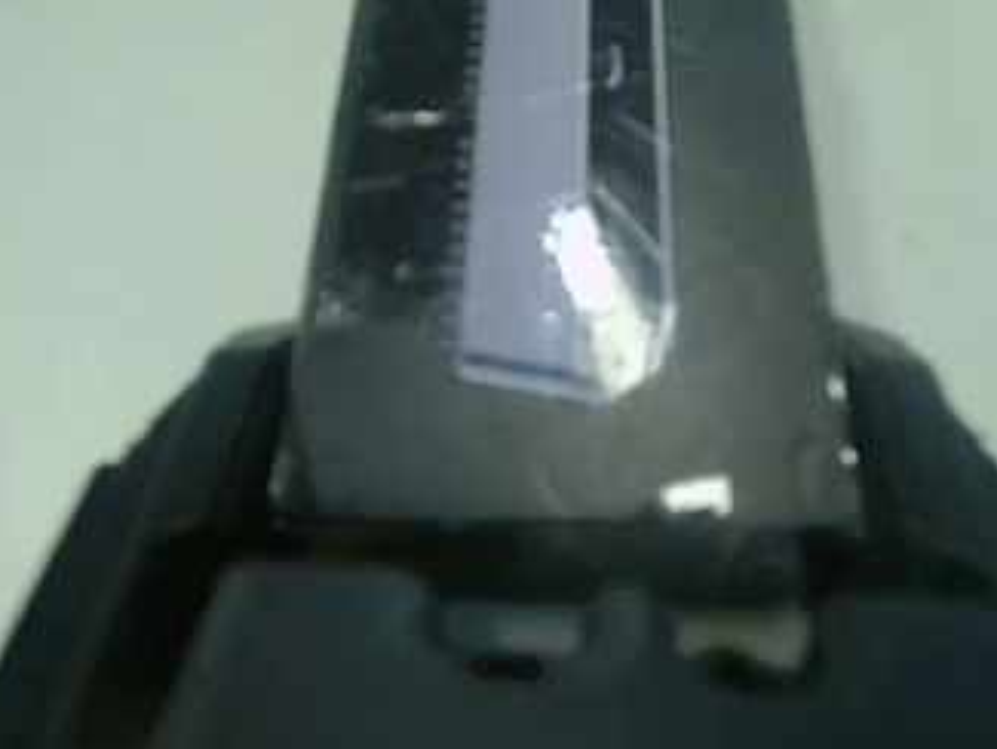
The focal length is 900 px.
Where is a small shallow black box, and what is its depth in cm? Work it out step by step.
Position in the image: (565, 308)
Edges: (332, 153), (808, 167)
Size in pixels = sqrt((808 - 332)**2 + (167 - 153)**2) = 476 px
Real size ~ 5.3 cm
Distance from the camera = focal length * real size / size in pixels = 900 * 5.3 / 476 = 10.0 cm
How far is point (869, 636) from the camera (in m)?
0.057
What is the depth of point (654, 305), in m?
0.093
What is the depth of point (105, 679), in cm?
6.5
